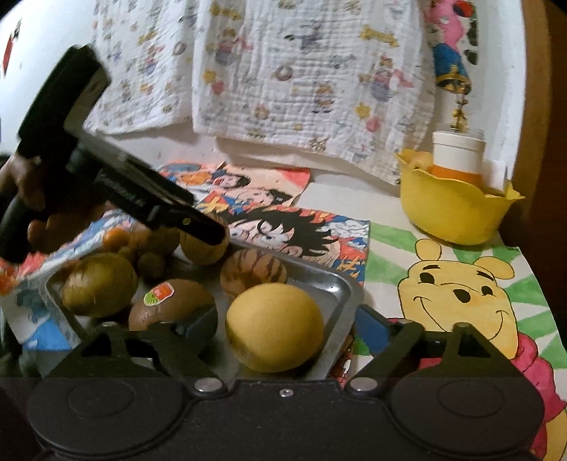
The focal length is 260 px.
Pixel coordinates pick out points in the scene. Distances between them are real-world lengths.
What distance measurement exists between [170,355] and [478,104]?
55.9 cm

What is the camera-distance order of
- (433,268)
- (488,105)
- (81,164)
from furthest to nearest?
(488,105), (433,268), (81,164)

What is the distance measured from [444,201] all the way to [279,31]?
1.367 ft

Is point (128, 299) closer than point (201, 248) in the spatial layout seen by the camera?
Yes

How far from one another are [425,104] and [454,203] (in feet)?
0.681

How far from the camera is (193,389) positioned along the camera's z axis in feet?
0.173

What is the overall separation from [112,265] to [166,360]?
0.505 feet

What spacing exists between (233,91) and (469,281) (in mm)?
506

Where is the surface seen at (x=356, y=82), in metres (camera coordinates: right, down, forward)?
(0.120, -0.281, 0.385)

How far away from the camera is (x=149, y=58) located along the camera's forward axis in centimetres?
48.4

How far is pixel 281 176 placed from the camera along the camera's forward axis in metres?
0.531

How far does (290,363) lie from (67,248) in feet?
1.155

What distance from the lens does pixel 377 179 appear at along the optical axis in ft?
1.586

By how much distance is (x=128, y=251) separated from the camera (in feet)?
0.806

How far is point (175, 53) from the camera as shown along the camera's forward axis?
1.444ft

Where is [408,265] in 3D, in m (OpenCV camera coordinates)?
(0.142, 0.025, 0.287)

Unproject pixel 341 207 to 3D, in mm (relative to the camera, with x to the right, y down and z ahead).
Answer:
(89, -60, 426)

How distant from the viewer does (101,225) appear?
0.328m

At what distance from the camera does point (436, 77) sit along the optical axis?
34.8 cm

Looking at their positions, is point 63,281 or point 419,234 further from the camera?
point 419,234

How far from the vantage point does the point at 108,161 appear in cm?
12.9

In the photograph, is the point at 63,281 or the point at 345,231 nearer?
the point at 63,281

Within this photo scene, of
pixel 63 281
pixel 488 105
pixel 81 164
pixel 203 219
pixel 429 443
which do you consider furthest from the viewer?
pixel 488 105
